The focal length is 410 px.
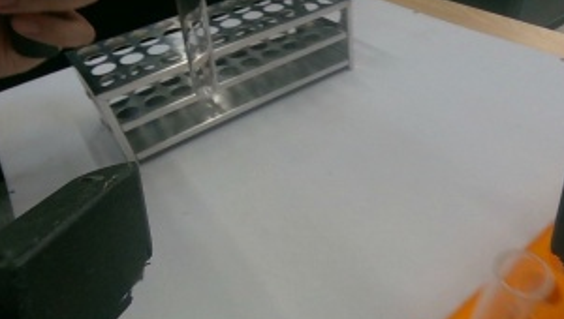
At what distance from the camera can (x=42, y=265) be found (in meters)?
0.06

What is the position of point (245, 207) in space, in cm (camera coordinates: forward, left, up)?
(30.4, 2.6, -3.6)

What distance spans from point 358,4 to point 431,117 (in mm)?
285

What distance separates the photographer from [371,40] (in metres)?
0.48

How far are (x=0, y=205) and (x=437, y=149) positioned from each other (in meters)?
1.46

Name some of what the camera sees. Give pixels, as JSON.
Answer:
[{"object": "metal rack", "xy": [224, 57]}]

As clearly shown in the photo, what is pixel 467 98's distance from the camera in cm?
36.7

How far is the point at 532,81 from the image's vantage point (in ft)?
1.22

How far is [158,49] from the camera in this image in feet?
1.19

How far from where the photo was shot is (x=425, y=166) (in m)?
0.31

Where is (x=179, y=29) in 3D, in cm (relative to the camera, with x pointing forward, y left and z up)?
(39.4, 9.3, 12.0)

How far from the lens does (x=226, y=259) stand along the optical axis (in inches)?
10.60

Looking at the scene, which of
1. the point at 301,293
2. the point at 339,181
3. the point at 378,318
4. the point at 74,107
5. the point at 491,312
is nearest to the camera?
the point at 491,312

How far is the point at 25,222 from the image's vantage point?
0.218 feet

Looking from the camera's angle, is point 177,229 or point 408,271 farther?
point 177,229

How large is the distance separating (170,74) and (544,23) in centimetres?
187.8

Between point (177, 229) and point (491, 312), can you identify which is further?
point (177, 229)

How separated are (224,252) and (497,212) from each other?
186 mm
